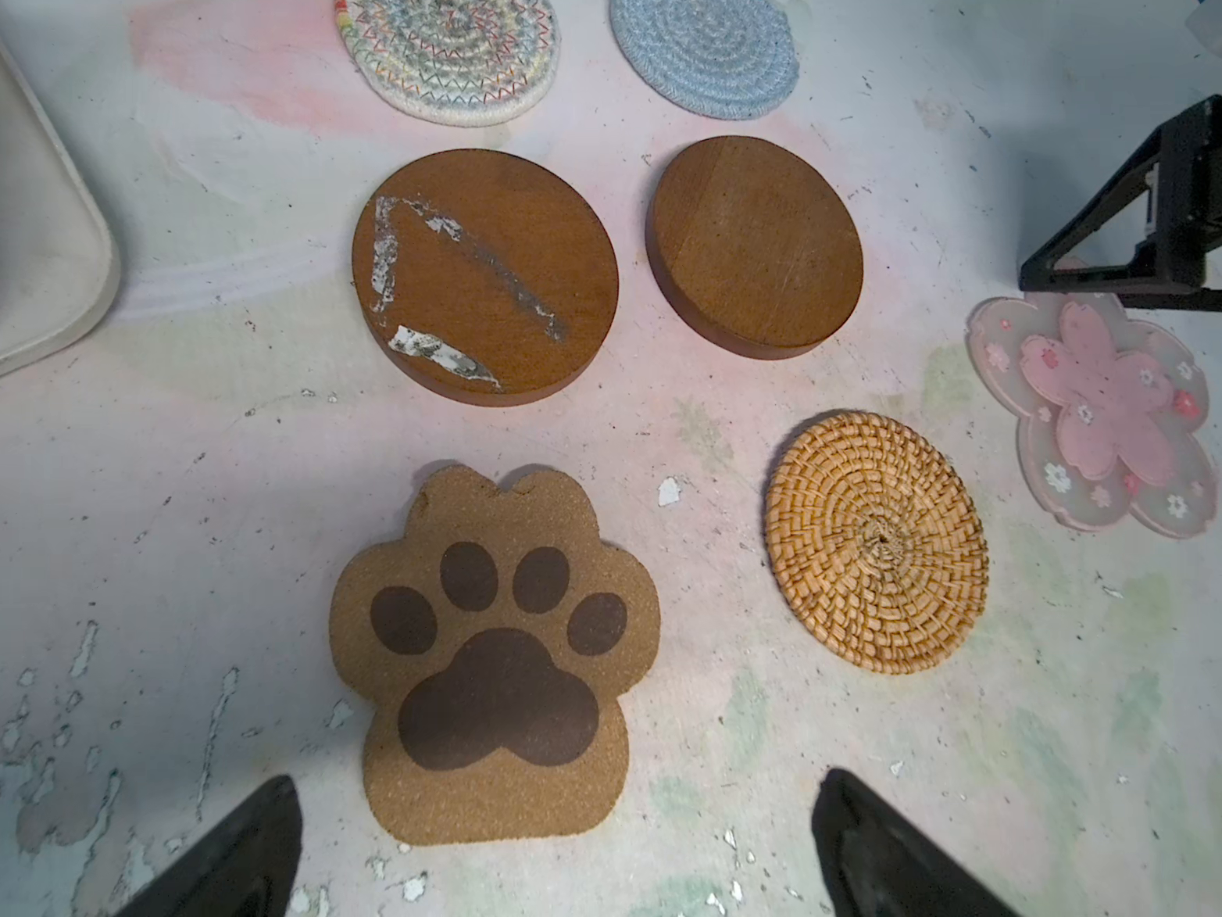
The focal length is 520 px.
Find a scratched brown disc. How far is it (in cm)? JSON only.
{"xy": [484, 260], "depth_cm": 21.7}
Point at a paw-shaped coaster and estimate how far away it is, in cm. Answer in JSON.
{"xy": [494, 618], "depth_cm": 18.9}
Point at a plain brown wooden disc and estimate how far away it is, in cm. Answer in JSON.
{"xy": [755, 247], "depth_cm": 24.7}
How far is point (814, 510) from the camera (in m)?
0.226
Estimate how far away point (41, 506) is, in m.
0.171
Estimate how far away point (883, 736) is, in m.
0.214
